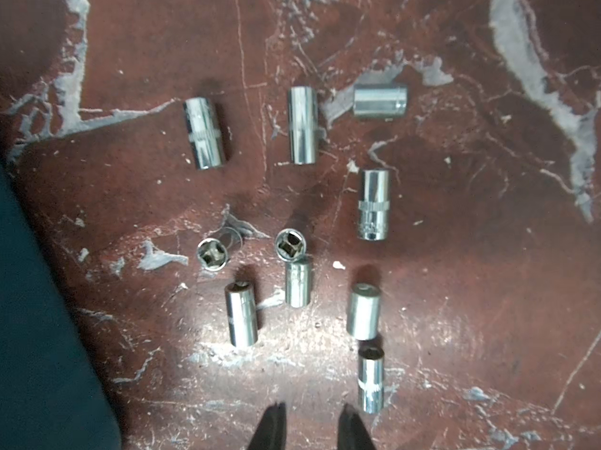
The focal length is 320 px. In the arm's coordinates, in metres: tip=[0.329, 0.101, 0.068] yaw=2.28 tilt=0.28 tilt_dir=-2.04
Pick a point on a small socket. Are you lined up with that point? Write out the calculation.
Small socket: pixel (365, 294)
Spot straight below the gripper: (324, 327)
Offset right in the picture ≈ 0.018 m
Offset up in the picture ≈ 0.021 m
Picture right, in the arm's axes = (cos(yaw), sin(yaw)) = (cos(2.28), sin(2.28)) = (-0.651, 0.759)
Picture up, in the arm's axes = (-sin(yaw), cos(yaw)) = (-0.759, -0.651)
Move = offset right × picture right + offset up × picture up = 0.018 × (-0.651, 0.759) + 0.021 × (-0.759, -0.651) = (-0.028, 0.000) m
Target = tip + move = (0.329, 0.101) + (-0.028, 0.000) = (0.301, 0.101) m
Length of the move = √((-0.028)² + 0.000²) = 0.028 m
Lined up (within 0.02 m)? 0.028 ≥ 0.02, so no
